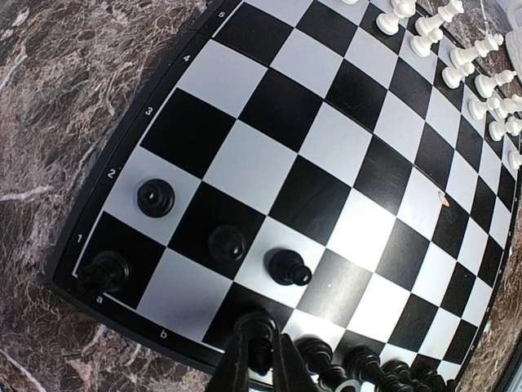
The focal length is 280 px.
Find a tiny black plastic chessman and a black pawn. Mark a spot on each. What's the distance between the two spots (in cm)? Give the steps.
Tiny black plastic chessman: pixel (227, 244), depth ≈ 11.0 cm
Black pawn: pixel (287, 269), depth ≈ 11.3 cm
Difference in the image plane ≈ 2.7 cm
Depth difference = 11.3 − 11.0 = 0.3 cm
Distance = √(difference in the image plane² + depth difference²) = √(2.7² + 0.3²) = 2.7 cm
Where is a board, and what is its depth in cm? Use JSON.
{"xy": [296, 126], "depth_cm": 12.7}
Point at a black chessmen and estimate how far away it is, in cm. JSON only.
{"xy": [106, 275], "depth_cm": 8.4}
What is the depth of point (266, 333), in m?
0.103
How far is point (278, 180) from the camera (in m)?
0.123
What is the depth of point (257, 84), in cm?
12.5
